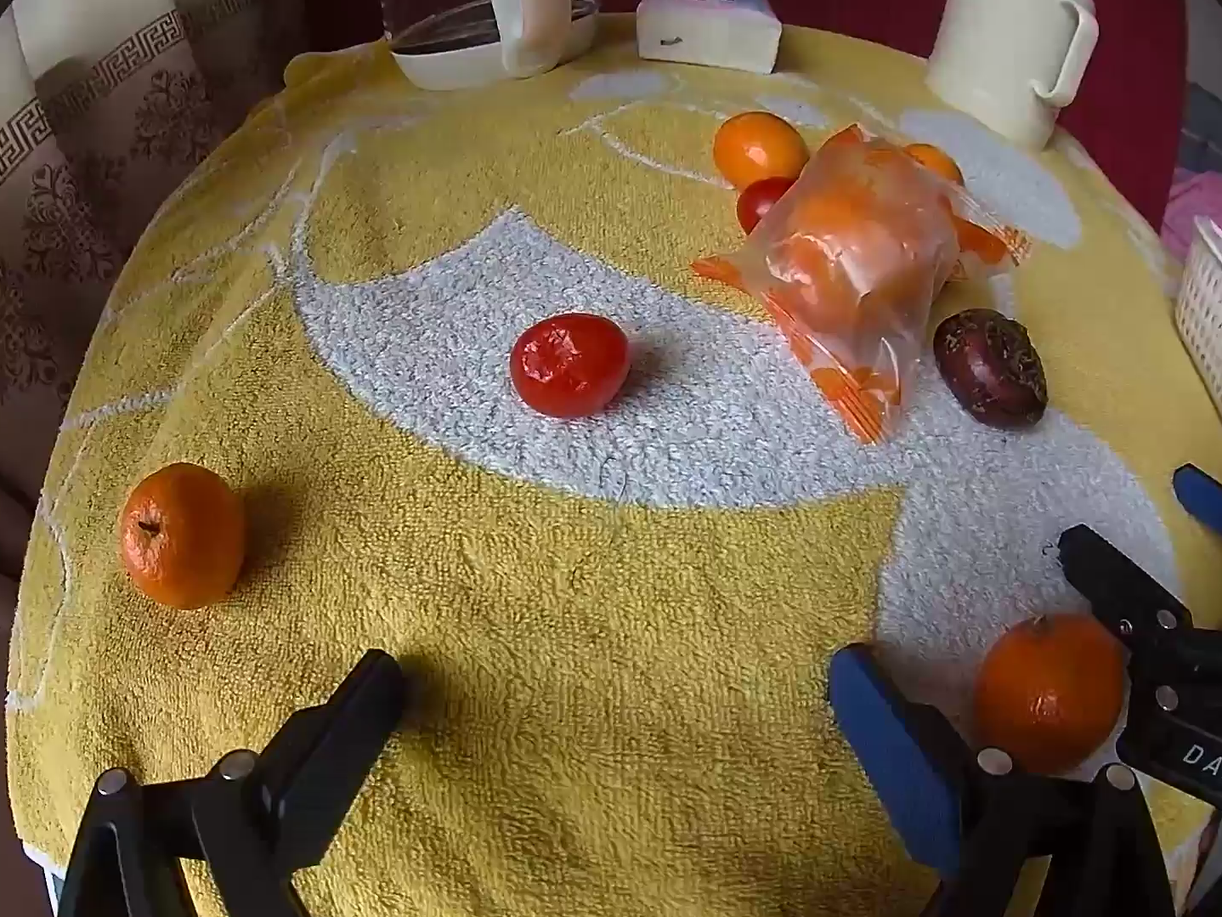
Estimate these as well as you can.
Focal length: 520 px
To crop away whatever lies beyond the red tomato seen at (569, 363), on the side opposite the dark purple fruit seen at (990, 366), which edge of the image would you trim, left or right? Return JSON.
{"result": "left"}

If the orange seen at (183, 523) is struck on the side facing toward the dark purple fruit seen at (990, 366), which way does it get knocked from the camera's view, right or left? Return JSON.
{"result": "left"}

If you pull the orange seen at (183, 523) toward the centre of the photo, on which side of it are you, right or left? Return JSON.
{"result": "right"}

